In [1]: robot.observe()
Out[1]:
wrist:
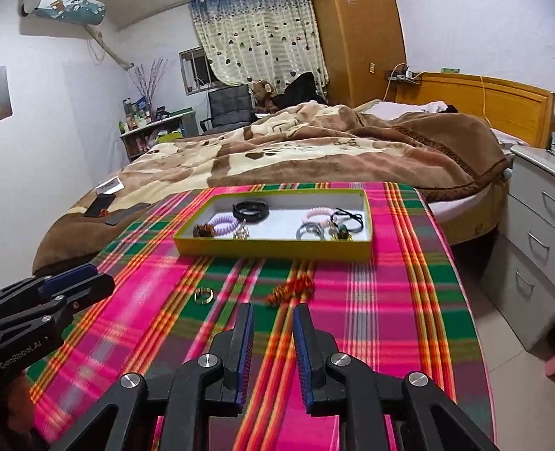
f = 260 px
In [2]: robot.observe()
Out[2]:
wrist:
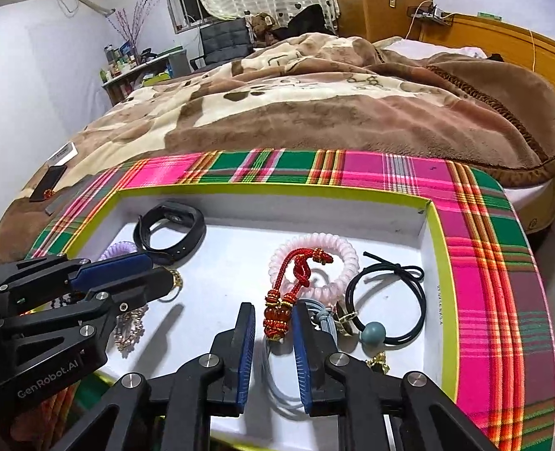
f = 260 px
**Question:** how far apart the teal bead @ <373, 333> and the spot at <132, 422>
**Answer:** Around 11.1 cm.

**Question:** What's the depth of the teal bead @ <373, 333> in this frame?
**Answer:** Around 11.2 cm.

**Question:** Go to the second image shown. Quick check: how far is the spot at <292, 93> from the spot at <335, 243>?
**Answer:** Around 57.1 cm.

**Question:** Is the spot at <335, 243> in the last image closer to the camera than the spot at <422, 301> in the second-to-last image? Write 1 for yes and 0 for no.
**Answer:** 1

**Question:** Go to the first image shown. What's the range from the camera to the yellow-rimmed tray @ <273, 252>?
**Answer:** Around 32.9 cm.

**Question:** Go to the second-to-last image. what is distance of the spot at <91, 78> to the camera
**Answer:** Around 164.0 cm.

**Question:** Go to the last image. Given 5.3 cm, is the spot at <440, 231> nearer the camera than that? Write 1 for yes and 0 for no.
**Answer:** 0

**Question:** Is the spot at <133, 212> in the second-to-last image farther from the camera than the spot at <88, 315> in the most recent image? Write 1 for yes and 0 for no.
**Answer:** 1

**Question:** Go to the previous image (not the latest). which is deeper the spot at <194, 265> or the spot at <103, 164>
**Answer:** The spot at <103, 164>.

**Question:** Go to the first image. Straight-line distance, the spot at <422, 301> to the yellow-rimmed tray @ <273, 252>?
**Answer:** Around 19.2 cm.

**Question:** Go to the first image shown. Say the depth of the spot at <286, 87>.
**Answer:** Around 251.7 cm.

